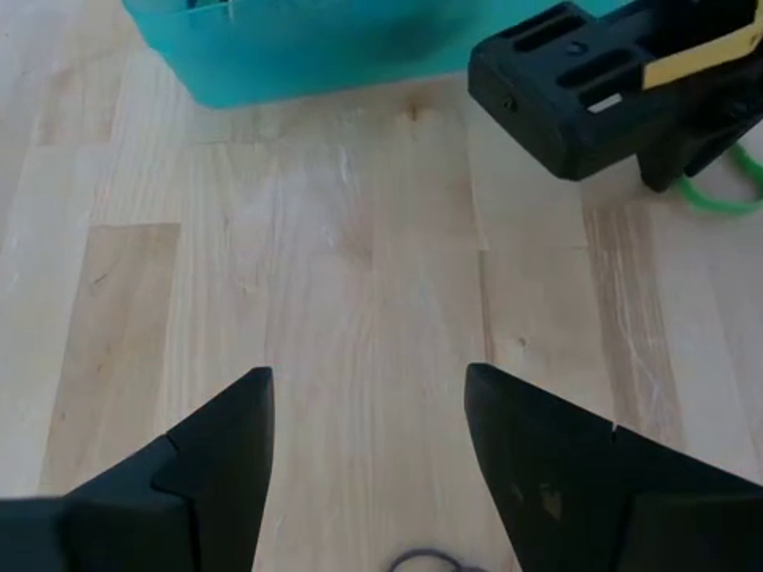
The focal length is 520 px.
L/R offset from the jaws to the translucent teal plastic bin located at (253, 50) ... 4.1 centimeters left
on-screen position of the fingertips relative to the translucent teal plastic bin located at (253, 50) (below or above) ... below
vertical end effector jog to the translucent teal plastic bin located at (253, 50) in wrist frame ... 8.0 centimeters up
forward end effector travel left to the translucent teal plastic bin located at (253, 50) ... 16.5 centimeters
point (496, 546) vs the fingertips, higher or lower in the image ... lower
